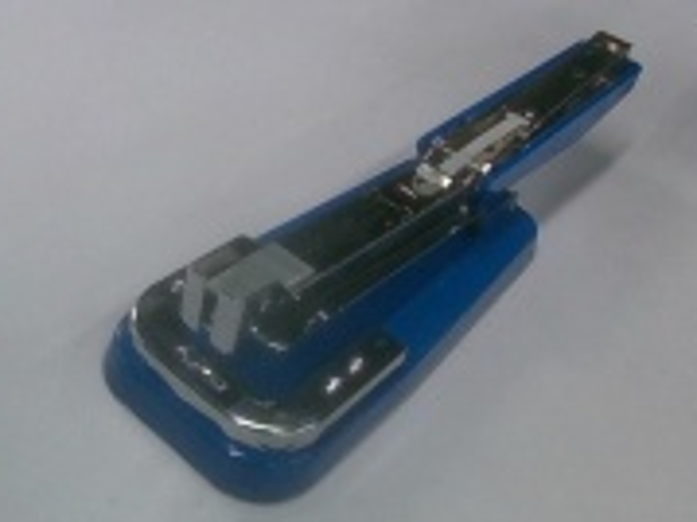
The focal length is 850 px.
Input: If you measured from the camera, how much farther would pixel (344, 17) be than pixel (126, 375) in m?
Output: 0.184 metres
Input: Measure the straight-line distance from pixel (391, 364) to pixel (126, 375). (in m)
Output: 0.060 metres
Input: From the camera's viewpoint, is pixel (5, 153) closer in than pixel (391, 364)? (yes/no)
Output: no
Input: how about pixel (364, 418), is it farther than 0.33 metres from the camera
(yes/no)
Output: no
Input: How far does pixel (695, 259) lie from the point of view of this shot in m?
Output: 0.286 metres
